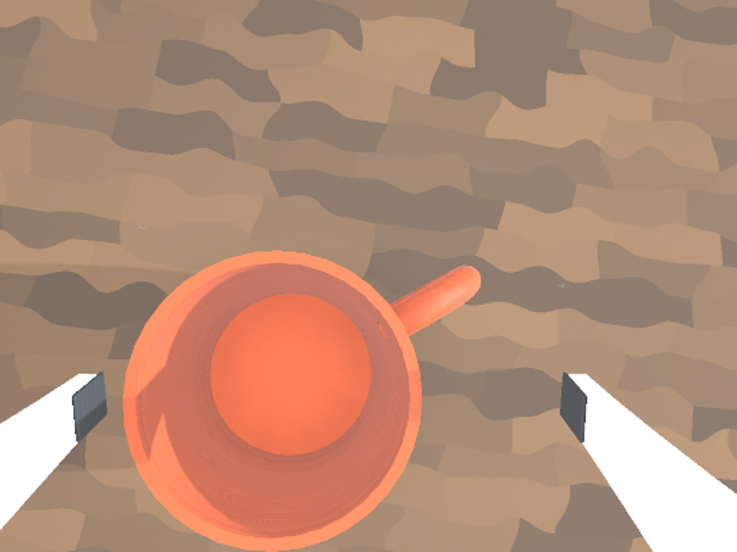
Which is nearer to us in this shot, the mug at (279, 397) or pixel (242, 479)?
pixel (242, 479)
Guess how far pixel (494, 443) is from the lens. Give it in cm. Write numbers in words.
twenty-seven centimetres
What's the depth of pixel (95, 219) in this frame, in cm? Write numbers in words.
twenty-six centimetres
Tell me how far into the scene pixel (690, 153) sits, measured from the camera. Give it in cm. Write numbers in words.
twenty-nine centimetres
is pixel (439, 546) closer than 42 centimetres to the camera
yep
What's the range from the camera to pixel (13, 118), in cm? Write numbers in words.
twenty-six centimetres
